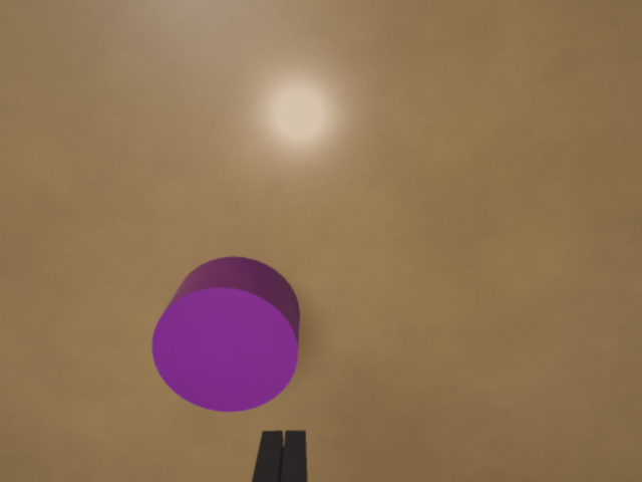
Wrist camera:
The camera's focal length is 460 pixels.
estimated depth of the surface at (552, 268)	6.7 inches
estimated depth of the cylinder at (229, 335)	5.9 inches
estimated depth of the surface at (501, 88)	5.8 inches
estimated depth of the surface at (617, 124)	6.0 inches
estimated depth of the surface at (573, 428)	7.8 inches
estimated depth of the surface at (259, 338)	5.9 inches
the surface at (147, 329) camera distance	7.0 inches
